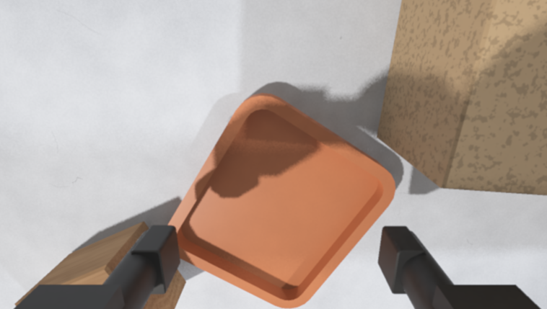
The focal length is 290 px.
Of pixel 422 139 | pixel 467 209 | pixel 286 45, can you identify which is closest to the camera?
pixel 422 139

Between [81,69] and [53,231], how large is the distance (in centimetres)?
9.5

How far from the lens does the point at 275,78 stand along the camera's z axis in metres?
0.140

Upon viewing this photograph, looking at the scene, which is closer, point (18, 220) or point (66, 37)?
point (66, 37)

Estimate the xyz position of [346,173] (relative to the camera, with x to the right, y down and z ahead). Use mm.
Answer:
(38, 10, 150)

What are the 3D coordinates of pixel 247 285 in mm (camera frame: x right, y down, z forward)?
(-15, 74, 163)

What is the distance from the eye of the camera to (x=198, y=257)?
0.158 metres

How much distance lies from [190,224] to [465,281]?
168mm

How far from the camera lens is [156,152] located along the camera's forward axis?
0.153 meters

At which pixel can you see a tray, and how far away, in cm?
(279, 203), 15.7 cm

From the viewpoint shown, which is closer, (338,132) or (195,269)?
(338,132)

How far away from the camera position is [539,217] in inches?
6.25

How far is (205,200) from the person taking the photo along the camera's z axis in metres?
0.157

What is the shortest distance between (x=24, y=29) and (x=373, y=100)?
0.164 metres

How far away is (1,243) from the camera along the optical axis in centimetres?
17.2

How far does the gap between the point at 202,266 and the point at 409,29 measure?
0.500 feet

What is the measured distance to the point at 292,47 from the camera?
13.5 cm

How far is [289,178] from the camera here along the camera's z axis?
15.2cm
